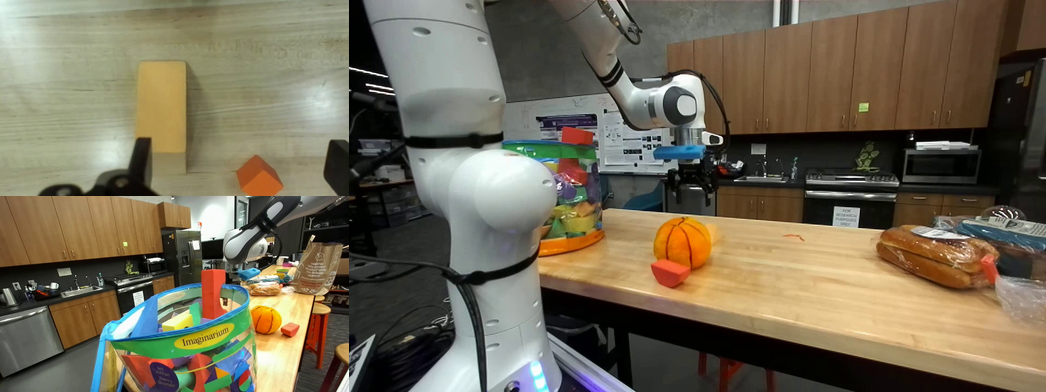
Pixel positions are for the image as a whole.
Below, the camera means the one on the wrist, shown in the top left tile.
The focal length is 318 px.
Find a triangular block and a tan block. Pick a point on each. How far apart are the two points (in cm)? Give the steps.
Triangular block: pixel (259, 180), depth ≈ 26.9 cm
Tan block: pixel (161, 106), depth ≈ 24.3 cm
Gap in the image plane ≈ 10.2 cm
Depth gap = 26.9 - 24.3 = 2.6 cm
Total distance = sqrt(gap in the image plane^2 + depth gap^2) = sqrt(10.2^2 + 2.6^2) = 10.5 cm
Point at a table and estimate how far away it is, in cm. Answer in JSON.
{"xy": [11, 133], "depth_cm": 28.3}
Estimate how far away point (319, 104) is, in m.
0.270
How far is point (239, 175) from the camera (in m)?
0.289
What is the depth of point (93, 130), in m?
0.282
